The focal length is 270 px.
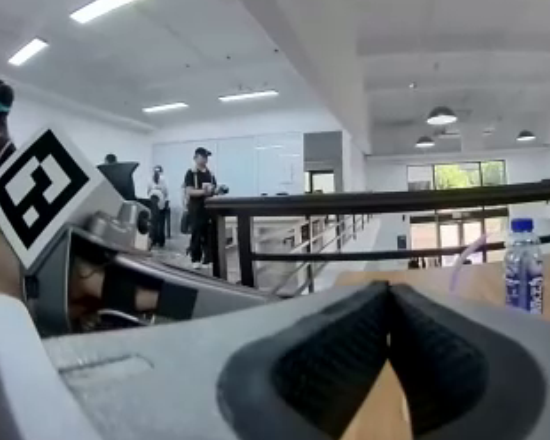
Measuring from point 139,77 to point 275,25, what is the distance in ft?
18.415

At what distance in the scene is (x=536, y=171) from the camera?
475.7 cm

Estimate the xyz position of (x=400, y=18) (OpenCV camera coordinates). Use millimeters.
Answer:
(1707, -3076, 3047)

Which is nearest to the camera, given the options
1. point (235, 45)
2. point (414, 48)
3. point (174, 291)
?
point (174, 291)

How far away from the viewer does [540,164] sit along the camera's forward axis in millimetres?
4692

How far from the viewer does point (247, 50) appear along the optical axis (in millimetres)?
4621

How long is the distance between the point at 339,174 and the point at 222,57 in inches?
132.38

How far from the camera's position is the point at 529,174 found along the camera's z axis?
15.976 ft

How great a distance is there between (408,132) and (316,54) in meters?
4.756

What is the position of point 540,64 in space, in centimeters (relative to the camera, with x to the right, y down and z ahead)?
(514.8, -299.2, 297.3)

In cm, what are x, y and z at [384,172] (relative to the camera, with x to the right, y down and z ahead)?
(271.6, -114.3, 639.6)

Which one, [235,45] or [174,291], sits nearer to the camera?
[174,291]

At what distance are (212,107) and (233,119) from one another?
64.8 centimetres

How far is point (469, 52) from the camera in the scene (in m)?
3.254

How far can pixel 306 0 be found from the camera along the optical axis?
5.858 ft

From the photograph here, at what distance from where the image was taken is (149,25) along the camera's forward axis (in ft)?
12.757

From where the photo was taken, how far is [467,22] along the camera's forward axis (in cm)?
269.5

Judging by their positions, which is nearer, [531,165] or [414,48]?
[414,48]

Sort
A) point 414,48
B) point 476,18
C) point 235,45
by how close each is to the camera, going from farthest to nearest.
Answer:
point 235,45
point 414,48
point 476,18

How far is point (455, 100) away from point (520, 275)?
651.6 centimetres

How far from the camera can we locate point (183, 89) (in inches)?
249.20

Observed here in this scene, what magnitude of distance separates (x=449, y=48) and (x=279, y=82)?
3.649 m
